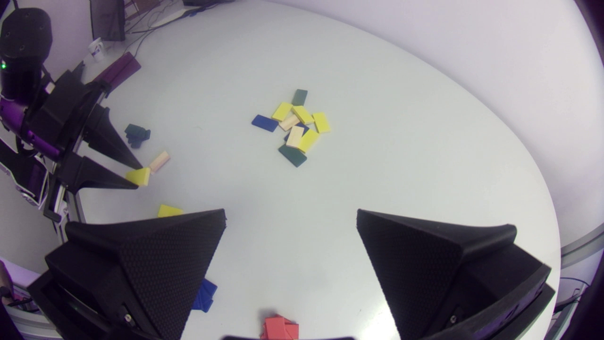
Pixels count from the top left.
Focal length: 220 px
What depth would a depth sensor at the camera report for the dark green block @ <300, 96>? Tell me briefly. It's roughly 39.2 centimeters from the lens.
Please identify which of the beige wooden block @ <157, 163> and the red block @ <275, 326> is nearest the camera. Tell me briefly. The red block, I think.
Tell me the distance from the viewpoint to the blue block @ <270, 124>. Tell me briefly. Its depth is about 35.8 centimeters.
